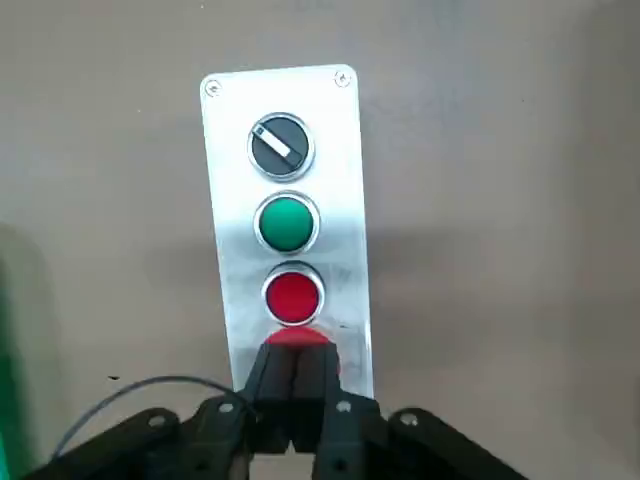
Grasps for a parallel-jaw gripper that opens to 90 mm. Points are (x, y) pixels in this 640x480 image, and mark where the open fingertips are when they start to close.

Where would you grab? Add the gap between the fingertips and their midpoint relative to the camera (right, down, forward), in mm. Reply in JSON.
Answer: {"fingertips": [[234, 180], [327, 112]], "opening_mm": 51, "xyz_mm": [-19, -43, 171]}

